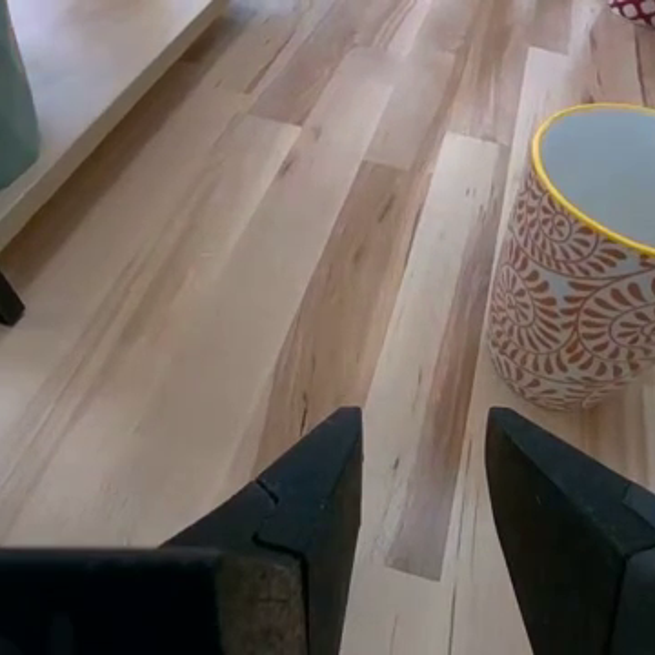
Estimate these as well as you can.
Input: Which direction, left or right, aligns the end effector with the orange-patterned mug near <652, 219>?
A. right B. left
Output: A. right
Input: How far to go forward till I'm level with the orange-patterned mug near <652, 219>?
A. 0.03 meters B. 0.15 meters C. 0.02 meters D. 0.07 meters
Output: B. 0.15 meters
